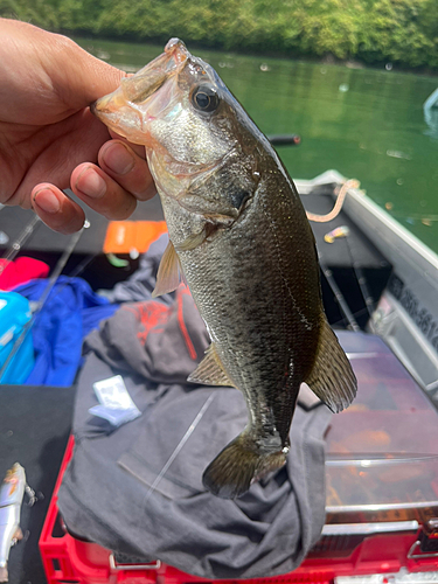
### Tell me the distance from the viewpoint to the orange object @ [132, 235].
96.6 centimeters

